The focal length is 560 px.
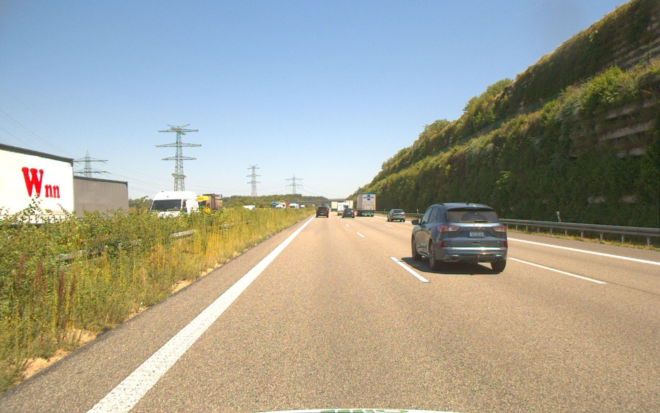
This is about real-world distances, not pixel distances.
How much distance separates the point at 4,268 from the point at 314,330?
3.95m

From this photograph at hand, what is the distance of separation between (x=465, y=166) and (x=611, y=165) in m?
36.1

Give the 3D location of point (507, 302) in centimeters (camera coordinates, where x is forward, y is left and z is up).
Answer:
(915, -285, -155)

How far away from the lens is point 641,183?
93.8 feet

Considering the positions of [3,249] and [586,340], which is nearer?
[586,340]

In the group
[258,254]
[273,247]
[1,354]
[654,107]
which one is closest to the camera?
[1,354]

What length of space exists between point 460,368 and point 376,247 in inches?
648

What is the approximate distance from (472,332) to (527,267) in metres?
8.46

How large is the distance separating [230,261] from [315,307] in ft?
24.1

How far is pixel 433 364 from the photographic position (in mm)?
5465

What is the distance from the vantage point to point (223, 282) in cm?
1130

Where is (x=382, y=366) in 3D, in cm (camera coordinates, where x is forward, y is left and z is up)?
(545, -46, -153)

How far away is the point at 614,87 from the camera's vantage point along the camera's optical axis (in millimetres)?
33525

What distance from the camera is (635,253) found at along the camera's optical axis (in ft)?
63.7

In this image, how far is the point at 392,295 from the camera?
32.4 ft

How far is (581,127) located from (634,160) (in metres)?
6.73

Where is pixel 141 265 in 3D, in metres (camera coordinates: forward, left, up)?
(9.97, 3.48, -1.06)

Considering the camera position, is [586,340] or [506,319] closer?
[586,340]

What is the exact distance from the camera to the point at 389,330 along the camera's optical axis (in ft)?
22.8

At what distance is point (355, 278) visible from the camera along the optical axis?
1212cm

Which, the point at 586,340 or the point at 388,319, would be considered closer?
the point at 586,340

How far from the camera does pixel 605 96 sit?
1314 inches

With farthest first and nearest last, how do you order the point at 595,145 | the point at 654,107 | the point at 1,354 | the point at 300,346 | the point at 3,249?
the point at 595,145
the point at 654,107
the point at 3,249
the point at 300,346
the point at 1,354
